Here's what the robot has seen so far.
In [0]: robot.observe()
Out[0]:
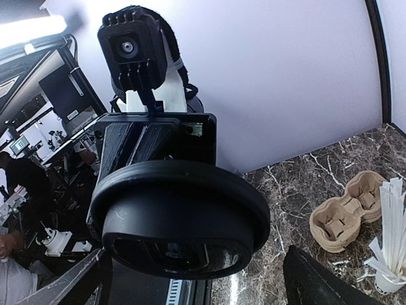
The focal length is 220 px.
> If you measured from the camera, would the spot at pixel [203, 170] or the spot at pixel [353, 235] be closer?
the spot at pixel [203, 170]
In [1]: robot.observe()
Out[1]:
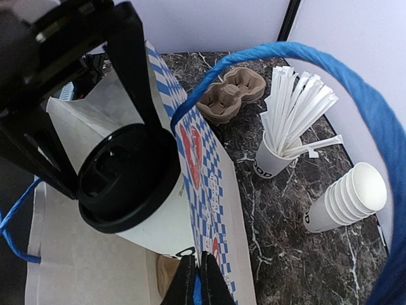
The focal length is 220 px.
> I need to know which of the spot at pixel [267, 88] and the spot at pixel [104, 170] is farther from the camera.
the spot at pixel [267, 88]
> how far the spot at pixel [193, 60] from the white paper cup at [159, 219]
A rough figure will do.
approx. 27 inches
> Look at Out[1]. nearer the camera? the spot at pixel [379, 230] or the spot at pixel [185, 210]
the spot at pixel [185, 210]
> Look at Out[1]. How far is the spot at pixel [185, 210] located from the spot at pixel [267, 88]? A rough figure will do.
approx. 25 inches
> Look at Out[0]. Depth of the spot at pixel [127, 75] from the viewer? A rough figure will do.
approx. 5 inches
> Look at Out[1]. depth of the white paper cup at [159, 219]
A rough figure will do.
approx. 5 inches
